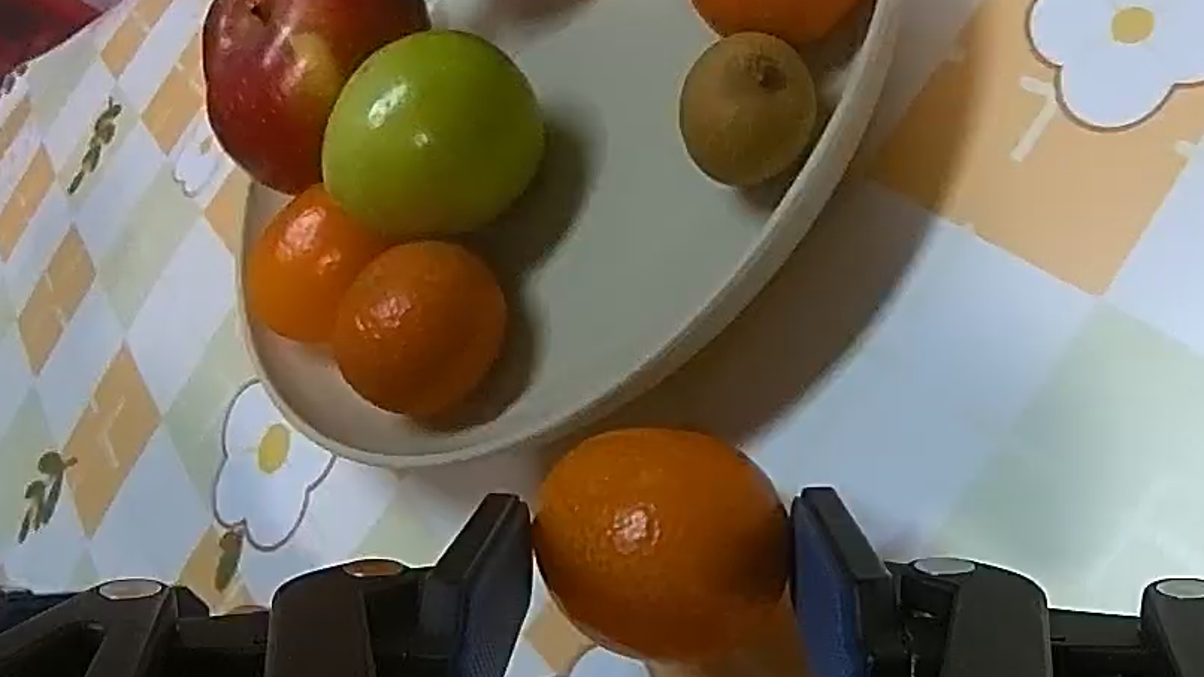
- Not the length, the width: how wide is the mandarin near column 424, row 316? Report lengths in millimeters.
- 38 mm
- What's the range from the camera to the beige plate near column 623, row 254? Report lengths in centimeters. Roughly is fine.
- 23 cm
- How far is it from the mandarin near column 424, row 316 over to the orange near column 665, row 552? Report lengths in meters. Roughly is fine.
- 0.11 m
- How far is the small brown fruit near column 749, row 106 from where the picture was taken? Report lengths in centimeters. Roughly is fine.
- 20 cm
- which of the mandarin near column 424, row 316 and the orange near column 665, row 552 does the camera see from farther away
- the mandarin
